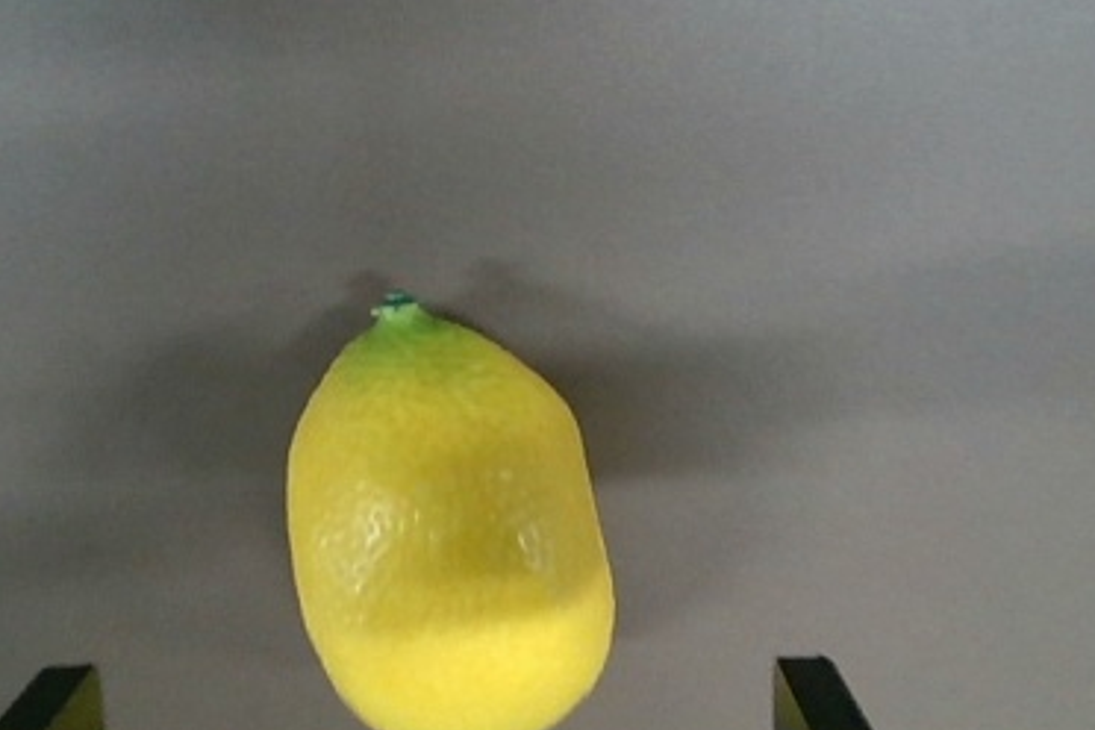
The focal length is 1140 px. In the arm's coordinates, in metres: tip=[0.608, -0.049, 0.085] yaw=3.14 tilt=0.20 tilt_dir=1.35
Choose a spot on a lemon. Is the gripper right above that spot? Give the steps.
Lemon: at (448, 537)
Going straight down, the gripper lands at: (458, 549)
Gap right in the image: about -0.002 m
Gap up in the image: about 0.002 m
Image right, in the arm's axes = (cos(yaw), sin(yaw)) = (cos(3.14), sin(3.14)) = (-1.000, 0.002)
Image up, in the arm's axes = (-sin(yaw), cos(yaw)) = (-0.002, -1.000)
Move = gap right * image right + gap up * image up = -0.002 * (-1.000, 0.002) + 0.002 * (-0.002, -1.000) = (0.002, -0.002) m
Goal = tip + move = (0.608, -0.049) + (0.002, -0.002) = (0.610, -0.051) m
Distance to move = sqrt(0.002^2 + (-0.002)^2) = 0.003 m
Lined up (within 0.02 m)? 0.003 < 0.02, so yes
